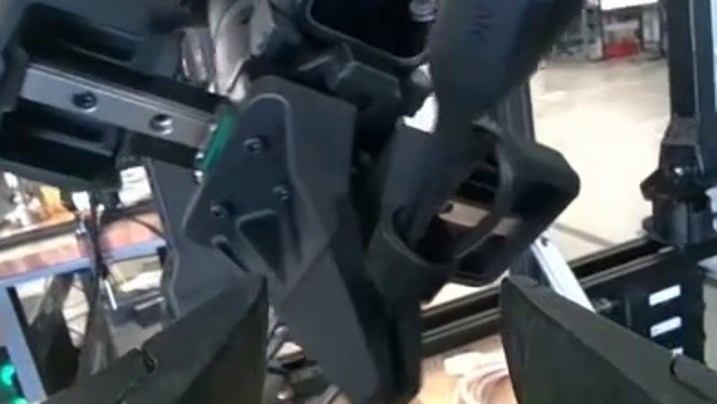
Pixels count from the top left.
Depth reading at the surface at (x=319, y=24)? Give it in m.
0.182 meters
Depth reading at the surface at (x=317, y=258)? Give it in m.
0.149 meters
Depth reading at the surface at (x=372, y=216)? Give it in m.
0.163 meters
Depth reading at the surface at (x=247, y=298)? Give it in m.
0.096 meters
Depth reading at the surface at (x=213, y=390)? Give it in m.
0.076 meters
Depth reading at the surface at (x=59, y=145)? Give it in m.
0.167 meters
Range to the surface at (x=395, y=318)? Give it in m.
0.142 meters
